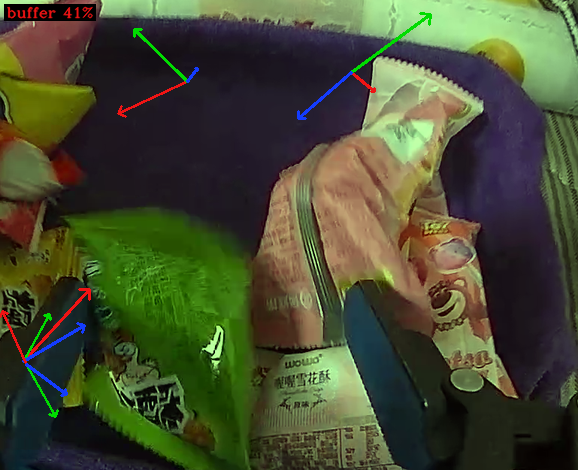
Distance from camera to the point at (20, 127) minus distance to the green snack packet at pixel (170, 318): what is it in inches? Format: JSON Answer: {"estimate_in": 1.6}
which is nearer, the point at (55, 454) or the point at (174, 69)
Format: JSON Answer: {"estimate": "point at (55, 454)"}
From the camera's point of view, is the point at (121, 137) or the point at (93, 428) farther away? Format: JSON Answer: {"estimate": "point at (121, 137)"}
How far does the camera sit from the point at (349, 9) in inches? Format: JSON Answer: {"estimate_in": 8.3}
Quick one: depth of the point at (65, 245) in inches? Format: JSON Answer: {"estimate_in": 6.4}
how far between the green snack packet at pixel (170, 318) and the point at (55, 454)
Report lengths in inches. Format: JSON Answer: {"estimate_in": 2.3}
